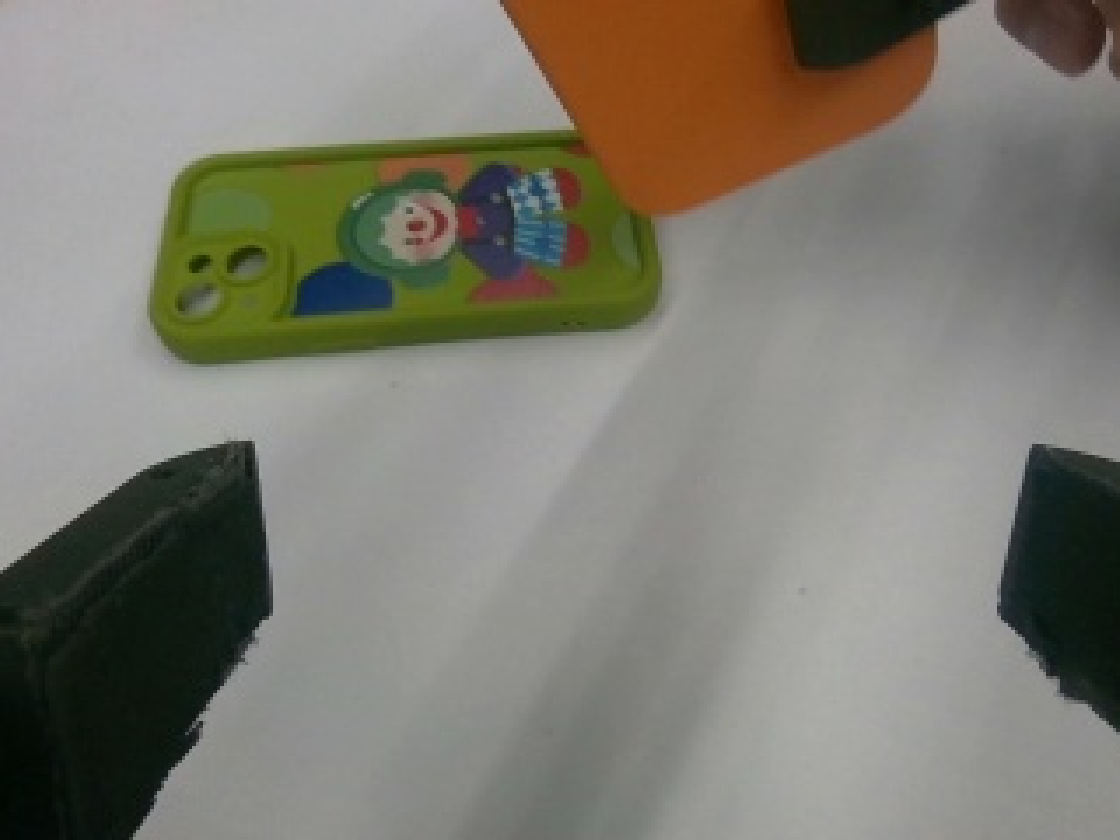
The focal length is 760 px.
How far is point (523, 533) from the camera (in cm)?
20.2
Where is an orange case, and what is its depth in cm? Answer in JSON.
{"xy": [698, 106], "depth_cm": 16.0}
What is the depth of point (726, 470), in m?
0.21
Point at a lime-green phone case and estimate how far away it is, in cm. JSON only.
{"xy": [467, 236], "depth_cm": 23.5}
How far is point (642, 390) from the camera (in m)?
0.22
